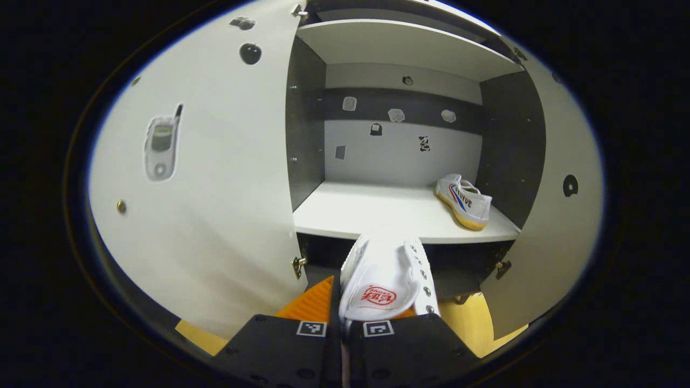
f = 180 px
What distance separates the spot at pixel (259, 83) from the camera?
13.7 centimeters
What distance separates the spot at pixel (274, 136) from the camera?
19.9 centimeters
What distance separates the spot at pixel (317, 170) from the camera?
46.4 centimeters
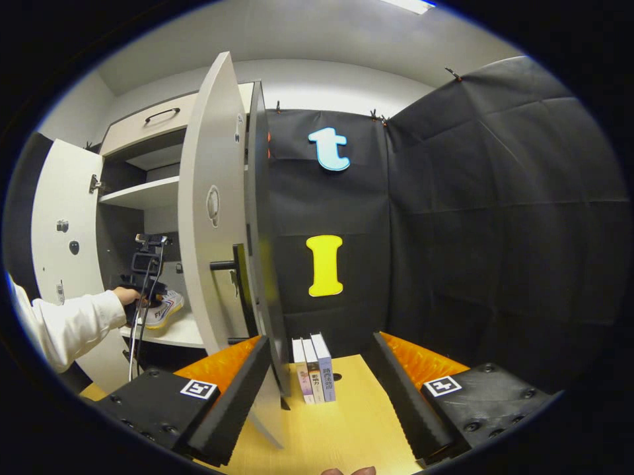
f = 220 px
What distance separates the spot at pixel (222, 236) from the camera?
24.4 centimeters
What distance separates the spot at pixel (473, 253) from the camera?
59.3 centimeters
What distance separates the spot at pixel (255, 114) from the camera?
40.9 centimeters
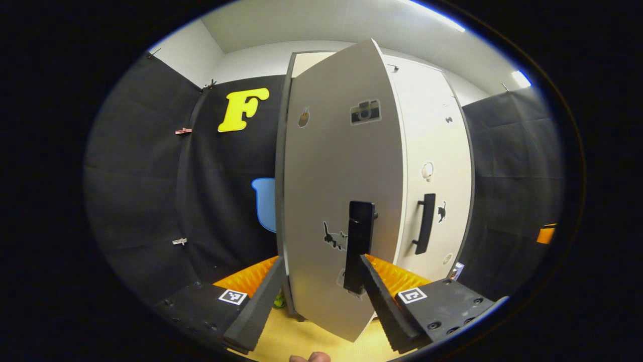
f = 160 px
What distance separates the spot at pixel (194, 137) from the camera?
73.2 centimeters
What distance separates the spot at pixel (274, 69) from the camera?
82.0 centimeters
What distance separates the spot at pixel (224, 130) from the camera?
78.6 centimeters
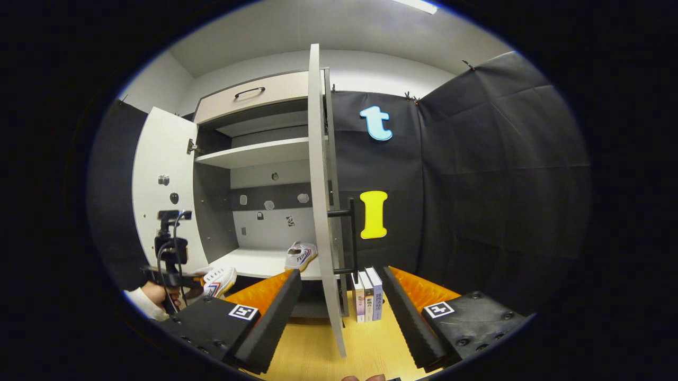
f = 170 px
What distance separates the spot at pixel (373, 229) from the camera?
101.5 centimeters
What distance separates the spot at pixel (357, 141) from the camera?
98.5 centimeters
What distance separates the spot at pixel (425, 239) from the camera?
102.9 centimeters
